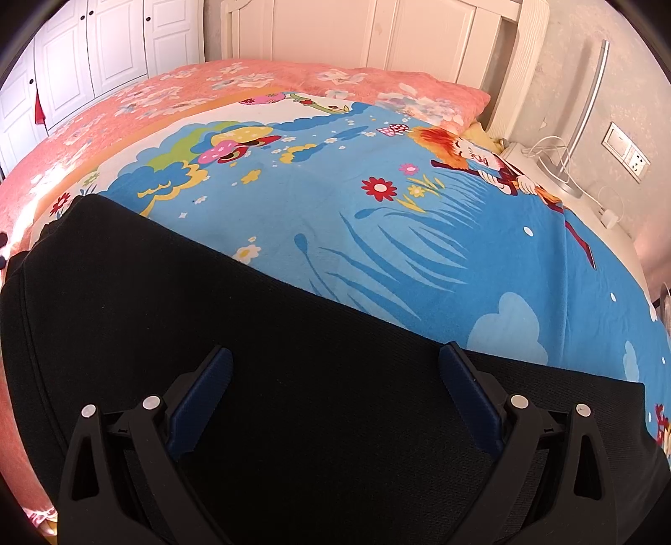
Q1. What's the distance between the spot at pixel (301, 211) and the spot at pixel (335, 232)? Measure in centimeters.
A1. Somewhere around 3.4cm.

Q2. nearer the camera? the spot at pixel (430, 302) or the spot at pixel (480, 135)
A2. The spot at pixel (430, 302) is closest.

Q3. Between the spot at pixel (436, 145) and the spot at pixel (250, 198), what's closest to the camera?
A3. That's the spot at pixel (250, 198).

